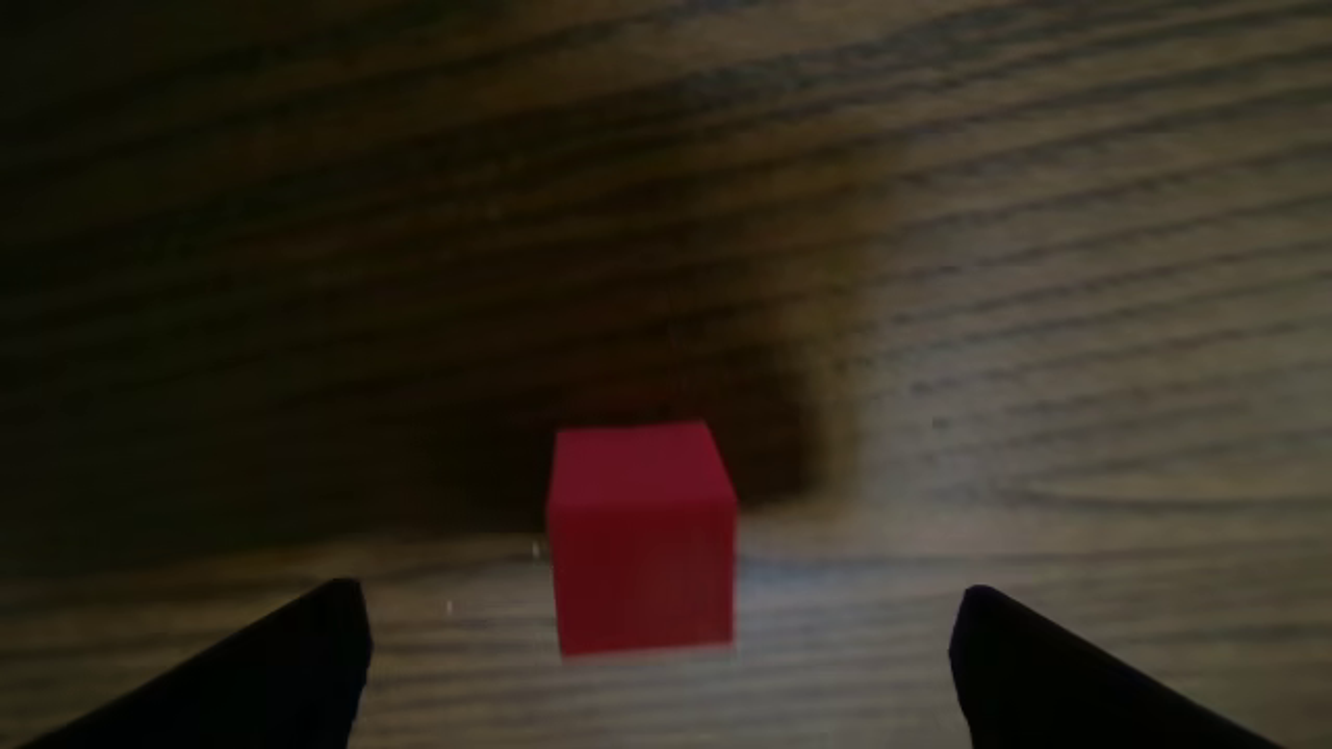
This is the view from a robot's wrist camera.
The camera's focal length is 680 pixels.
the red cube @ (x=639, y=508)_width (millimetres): 25
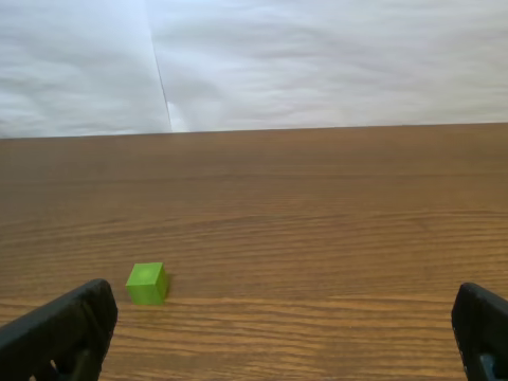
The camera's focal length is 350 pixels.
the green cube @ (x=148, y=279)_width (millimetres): 37
